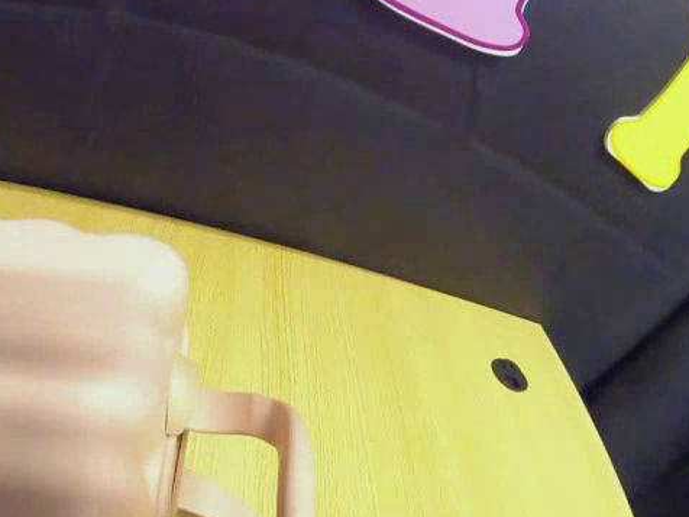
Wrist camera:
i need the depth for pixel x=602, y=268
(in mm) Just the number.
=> 599
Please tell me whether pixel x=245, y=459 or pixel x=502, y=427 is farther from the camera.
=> pixel x=502, y=427
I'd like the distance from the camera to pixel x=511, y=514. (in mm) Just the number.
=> 353
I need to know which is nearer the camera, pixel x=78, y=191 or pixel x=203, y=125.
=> pixel x=203, y=125
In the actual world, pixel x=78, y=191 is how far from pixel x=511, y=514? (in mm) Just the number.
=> 600
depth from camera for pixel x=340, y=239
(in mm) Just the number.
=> 544
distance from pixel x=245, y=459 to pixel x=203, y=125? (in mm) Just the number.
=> 334
